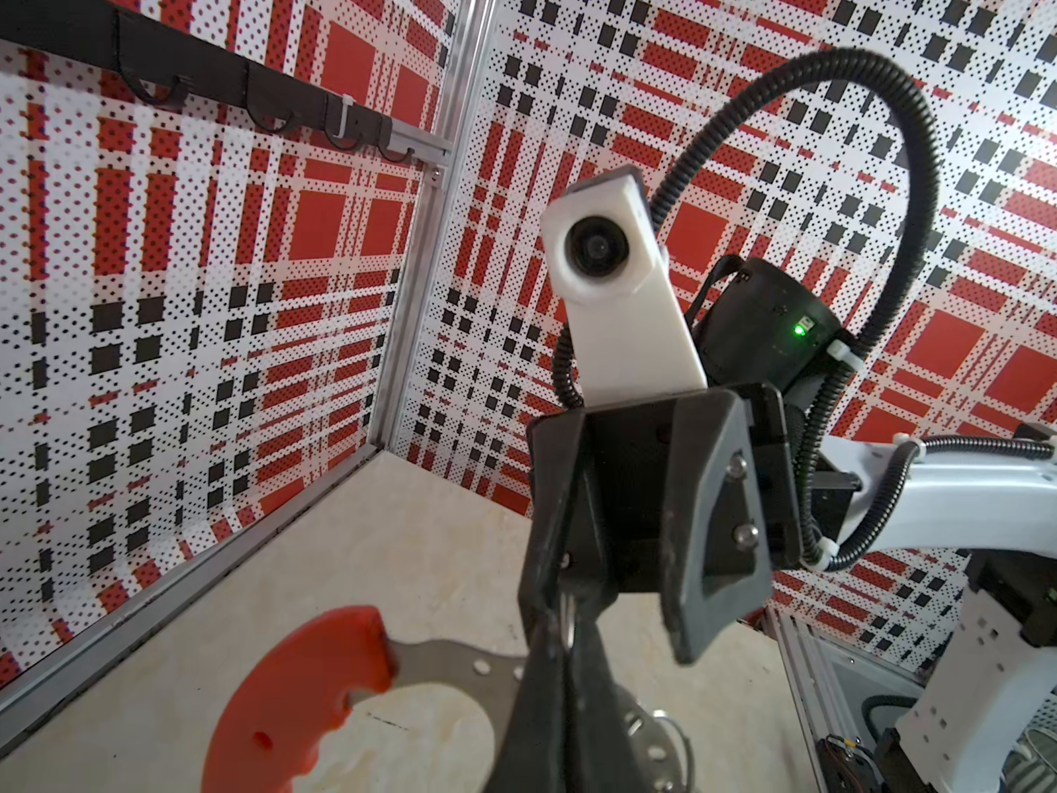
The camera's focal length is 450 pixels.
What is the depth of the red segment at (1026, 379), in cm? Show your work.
Actual size ≈ 6.5 cm
Edge pixels: (1006, 364), (1045, 393)
Size in the image = √((1045 − 1006)² + (393 − 364)²) = 49 px
Distance = focal length × actual size ÷ size in the image = 450 × 6.5 ÷ 49 = 59.7 cm
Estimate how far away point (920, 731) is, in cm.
41.7
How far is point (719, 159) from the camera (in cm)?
58.8
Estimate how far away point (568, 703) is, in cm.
7.1
